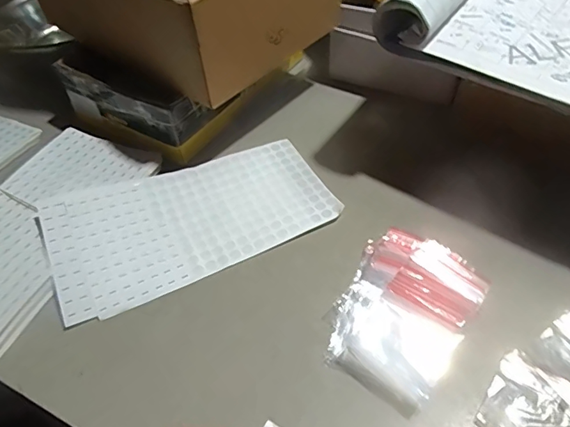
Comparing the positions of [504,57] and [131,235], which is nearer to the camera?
[504,57]

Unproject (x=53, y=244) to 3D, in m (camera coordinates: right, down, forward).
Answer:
(-0.206, 0.028, 0.409)

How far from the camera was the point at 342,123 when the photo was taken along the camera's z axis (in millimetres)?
541

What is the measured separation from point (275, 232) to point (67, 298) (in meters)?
0.186

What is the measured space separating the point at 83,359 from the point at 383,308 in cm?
23.6

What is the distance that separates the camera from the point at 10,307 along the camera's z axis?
0.376 meters

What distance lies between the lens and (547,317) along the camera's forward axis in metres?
0.355

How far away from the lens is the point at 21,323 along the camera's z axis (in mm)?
371

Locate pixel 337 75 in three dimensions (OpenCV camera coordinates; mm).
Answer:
(66, -174, 579)

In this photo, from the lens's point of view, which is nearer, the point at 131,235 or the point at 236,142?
the point at 131,235

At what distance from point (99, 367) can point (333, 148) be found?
1.026ft

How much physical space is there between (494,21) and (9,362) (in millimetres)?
487

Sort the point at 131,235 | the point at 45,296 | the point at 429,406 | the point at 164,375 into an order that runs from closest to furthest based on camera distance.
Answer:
the point at 429,406 → the point at 164,375 → the point at 45,296 → the point at 131,235

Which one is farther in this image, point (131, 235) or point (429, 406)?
point (131, 235)

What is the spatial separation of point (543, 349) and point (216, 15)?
0.372m

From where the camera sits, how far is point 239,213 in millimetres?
445

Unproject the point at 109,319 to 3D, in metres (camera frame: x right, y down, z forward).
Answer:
(-0.144, 0.087, 0.378)

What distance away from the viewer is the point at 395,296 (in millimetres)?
358

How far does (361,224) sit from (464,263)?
3.75 inches

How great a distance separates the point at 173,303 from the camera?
0.386 m

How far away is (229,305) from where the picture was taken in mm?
380

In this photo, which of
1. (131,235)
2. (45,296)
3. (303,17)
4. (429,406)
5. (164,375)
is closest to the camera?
(429,406)

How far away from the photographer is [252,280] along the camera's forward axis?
391 mm
